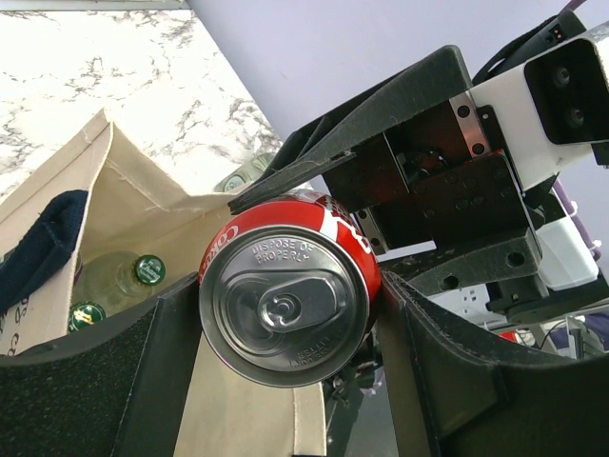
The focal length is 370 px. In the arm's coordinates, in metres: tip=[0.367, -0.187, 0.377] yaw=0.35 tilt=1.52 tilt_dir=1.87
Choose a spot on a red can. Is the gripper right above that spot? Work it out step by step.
Red can: pixel (290, 276)
Going straight down, the gripper lands at: (13, 407)
Gap right in the image ≈ -0.020 m, after correcting for the viewing angle (in raw pixels, the point is right of the landing spot)
Gap up in the image ≈ -0.015 m, after correcting for the viewing angle (in raw pixels, the point is above the landing spot)
Image right, in the arm's axes = (cos(yaw), sin(yaw)) = (cos(0.35), sin(0.35)) = (0.939, 0.343)
Image up, in the arm's axes = (-sin(yaw), cos(yaw)) = (-0.343, 0.939)
Move = gap right * image right + gap up * image up = -0.020 * (0.939, 0.343) + (-0.015) * (-0.343, 0.939) = (-0.014, -0.021) m
Target = tip + move = (0.367, -0.187) + (-0.014, -0.021) = (0.353, -0.208) m
Length of the move = sqrt((-0.014)^2 + (-0.021)^2) = 0.025 m
Lined up (within 0.02 m)? 0.025 >= 0.02, so no
